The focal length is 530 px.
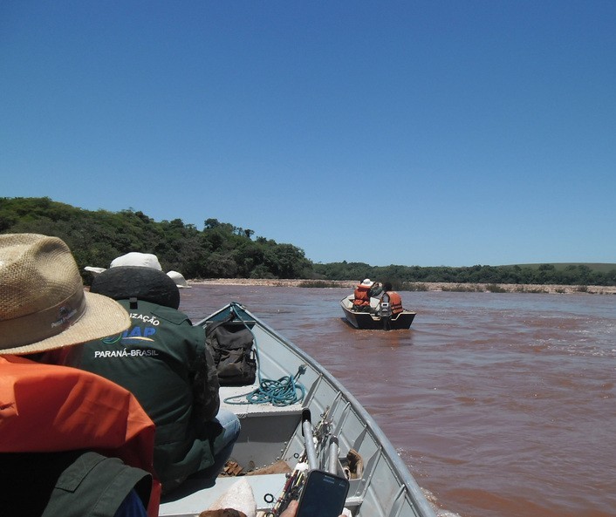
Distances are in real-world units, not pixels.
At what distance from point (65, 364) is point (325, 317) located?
18.1 metres

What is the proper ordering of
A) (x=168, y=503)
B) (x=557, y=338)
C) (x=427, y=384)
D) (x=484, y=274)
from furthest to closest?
(x=484, y=274), (x=557, y=338), (x=427, y=384), (x=168, y=503)

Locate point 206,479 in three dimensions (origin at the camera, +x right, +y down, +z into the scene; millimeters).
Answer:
(-516, 1121, 2684)

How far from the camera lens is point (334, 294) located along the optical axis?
35.7 meters

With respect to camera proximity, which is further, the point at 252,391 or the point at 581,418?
the point at 581,418

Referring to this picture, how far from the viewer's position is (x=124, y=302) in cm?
224

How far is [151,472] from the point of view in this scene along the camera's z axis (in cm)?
109

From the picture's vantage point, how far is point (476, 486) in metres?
4.80

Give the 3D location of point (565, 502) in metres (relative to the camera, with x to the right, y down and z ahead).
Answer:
(2.23, 2.11, 4.57)

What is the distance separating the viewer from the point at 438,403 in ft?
24.3

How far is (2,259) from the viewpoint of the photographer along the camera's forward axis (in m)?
1.01

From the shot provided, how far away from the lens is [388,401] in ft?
24.8

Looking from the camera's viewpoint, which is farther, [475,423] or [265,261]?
[265,261]

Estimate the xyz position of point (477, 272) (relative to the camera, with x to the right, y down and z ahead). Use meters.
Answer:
(21.60, 1.78, 67.25)

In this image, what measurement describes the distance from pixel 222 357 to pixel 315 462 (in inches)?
92.1

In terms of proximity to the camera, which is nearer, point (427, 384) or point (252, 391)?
point (252, 391)

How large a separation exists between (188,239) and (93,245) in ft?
60.7

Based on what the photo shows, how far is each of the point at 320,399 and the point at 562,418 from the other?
439 cm

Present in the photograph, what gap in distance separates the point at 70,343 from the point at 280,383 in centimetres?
335

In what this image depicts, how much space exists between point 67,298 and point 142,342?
107 cm

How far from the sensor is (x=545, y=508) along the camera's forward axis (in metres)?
4.45

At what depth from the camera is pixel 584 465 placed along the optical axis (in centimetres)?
530

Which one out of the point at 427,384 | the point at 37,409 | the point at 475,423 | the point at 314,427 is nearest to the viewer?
the point at 37,409
